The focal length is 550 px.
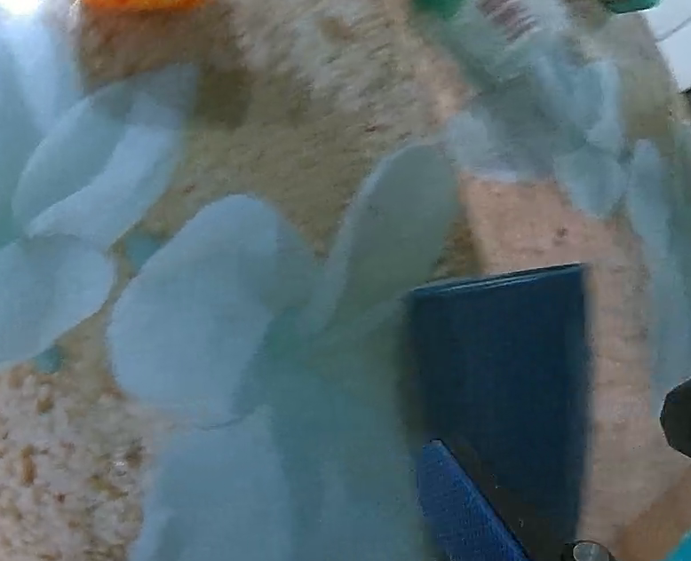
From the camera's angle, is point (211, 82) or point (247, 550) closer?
point (247, 550)

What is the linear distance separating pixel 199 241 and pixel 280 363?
0.186 ft

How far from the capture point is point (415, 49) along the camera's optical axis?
0.274 m

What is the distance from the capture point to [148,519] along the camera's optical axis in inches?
6.95

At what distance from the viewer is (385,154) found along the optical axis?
9.82 inches

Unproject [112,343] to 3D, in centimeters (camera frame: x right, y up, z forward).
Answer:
(-8.3, -2.3, 18.3)

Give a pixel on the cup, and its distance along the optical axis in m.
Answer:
[488,7], 0.241 m

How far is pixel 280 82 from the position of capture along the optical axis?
23.4 centimetres

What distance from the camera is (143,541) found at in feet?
0.571

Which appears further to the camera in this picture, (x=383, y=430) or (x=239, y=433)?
(x=383, y=430)

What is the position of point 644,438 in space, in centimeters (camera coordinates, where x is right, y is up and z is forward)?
(19.9, -9.6, 30.3)

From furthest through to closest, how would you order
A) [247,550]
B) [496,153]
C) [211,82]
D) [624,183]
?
[624,183]
[496,153]
[211,82]
[247,550]

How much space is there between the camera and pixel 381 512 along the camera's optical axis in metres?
0.217

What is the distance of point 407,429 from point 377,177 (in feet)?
0.364

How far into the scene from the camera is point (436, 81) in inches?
10.80

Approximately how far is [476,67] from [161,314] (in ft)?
0.724

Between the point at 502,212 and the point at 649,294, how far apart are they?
0.466 feet

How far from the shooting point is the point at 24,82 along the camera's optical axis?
184 millimetres
